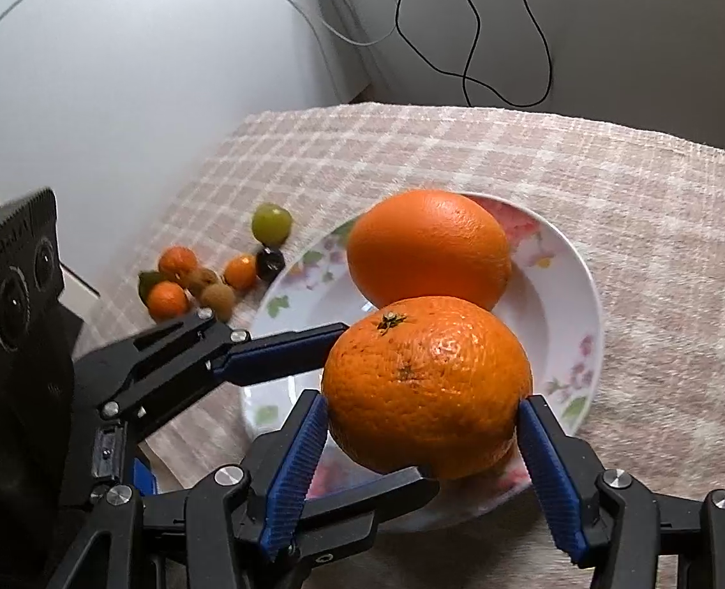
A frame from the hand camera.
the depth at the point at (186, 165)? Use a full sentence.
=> In camera coordinates, the point at (186, 165) has a depth of 52.0 cm.
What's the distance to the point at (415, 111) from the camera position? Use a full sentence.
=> The point at (415, 111) has a depth from the camera of 34.3 cm.
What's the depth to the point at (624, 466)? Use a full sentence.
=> Seen from the camera, the point at (624, 466) lies at a depth of 12.7 cm.
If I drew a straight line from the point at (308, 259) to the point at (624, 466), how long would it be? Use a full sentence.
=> The point at (624, 466) lies at a distance from the point at (308, 259) of about 20.0 cm.
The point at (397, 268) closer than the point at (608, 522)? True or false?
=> false
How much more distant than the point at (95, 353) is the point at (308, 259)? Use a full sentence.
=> The extra depth of the point at (308, 259) over the point at (95, 353) is 8.5 cm.
